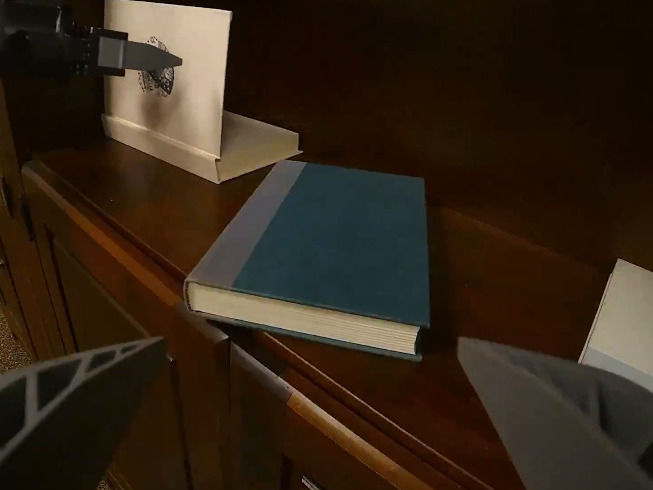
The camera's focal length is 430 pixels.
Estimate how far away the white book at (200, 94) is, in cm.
46.3
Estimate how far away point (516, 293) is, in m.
0.35
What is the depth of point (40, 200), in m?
0.49
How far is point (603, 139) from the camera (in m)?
0.36
